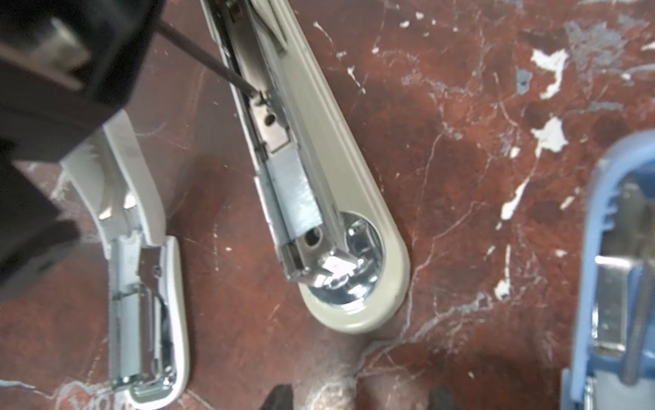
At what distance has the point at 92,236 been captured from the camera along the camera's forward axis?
18.6 centimetres

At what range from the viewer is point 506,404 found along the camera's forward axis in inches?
3.92

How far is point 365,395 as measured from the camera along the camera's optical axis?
0.116 metres

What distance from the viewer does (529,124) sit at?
0.113 m

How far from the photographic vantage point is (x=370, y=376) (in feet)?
0.383

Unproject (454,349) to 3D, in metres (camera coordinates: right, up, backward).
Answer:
(0.038, -0.040, -0.108)

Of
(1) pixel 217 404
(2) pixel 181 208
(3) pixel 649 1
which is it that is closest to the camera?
(3) pixel 649 1

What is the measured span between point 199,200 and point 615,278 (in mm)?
147

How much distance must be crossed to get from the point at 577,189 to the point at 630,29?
2.03 inches

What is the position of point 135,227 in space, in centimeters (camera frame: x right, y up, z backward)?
(-7.5, -0.8, -15.2)

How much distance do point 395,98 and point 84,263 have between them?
0.160 meters

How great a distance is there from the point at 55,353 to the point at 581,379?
20.5 cm

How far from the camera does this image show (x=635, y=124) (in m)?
0.100

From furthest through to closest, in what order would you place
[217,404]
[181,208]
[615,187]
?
[181,208]
[217,404]
[615,187]

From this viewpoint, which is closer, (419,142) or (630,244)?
(630,244)

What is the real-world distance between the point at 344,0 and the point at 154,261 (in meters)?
0.126

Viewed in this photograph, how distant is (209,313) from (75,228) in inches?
3.45

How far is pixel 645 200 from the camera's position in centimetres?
5.8

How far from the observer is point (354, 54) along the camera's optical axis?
0.147 meters

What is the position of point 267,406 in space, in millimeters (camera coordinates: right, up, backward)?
(-13, -42, -85)

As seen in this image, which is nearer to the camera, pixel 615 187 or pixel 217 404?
pixel 615 187

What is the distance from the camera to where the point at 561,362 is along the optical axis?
3.79 inches

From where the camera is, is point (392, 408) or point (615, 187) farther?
point (392, 408)
